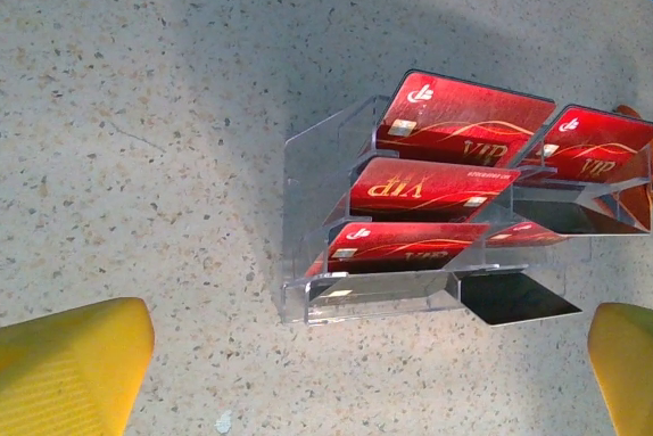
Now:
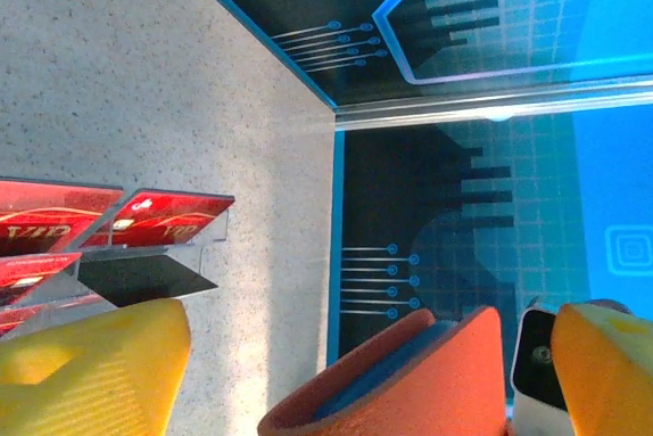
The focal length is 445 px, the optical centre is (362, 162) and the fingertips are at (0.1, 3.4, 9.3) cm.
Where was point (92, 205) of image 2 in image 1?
[527, 121]
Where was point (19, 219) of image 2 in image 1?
[473, 131]
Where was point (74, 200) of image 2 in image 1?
[514, 113]
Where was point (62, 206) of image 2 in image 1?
[504, 120]
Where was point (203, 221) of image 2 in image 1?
[622, 156]
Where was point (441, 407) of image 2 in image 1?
out of view
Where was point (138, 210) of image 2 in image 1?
[564, 132]
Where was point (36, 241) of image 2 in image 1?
[481, 161]
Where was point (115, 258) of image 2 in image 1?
[530, 199]
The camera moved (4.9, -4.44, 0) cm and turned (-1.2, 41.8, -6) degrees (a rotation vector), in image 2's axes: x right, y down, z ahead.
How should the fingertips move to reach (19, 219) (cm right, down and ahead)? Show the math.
Match in image 1: (473, 131)
Lens distortion: small
Corrected for the turn = (473, 131) rotated by (1.2, -41.8, 6) degrees = (132, 112)
Parallax in x = 132 - 19 = 113 px
Pixels from centre = 132 - 362 = -230 px
Depth = (focal length * move right - pixels from centre * move ahead) / parallax = (445 * 4.9 - (-230) * 0) / 113 = (2180.5 - 0) / 113 = 2180.5 / 113 = 19.3 cm
Right of the camera: about -15.1 cm
Down from the camera: about 2.5 cm
From the fingertips = (right, down, depth) - fingertips = (-15.1, 2.5, 19.3) - (0.1, 3.4, 9.3) = (-15.2, -0.9, 10.0) cm
Would closing now pinch that exact spot? no
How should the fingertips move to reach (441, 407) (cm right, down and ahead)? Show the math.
Match in image 1: out of view, so can't triangulate
Depth by eye: about 9.5 cm
Right of the camera = (x - centre x) * depth / focal length = (441 - 362) * 9.5 / 445 = 1.7 cm
Down from the camera = (y - centre y) * depth / focal length = (407 - 162) * 9.5 / 445 = 5.2 cm
From the fingertips = (right, down, depth) - fingertips = (1.7, 5.2, 9.5) - (0.1, 3.4, 9.3) = (1.6, 1.8, 0.2) cm
Would closing now pinch that exact spot? maybe
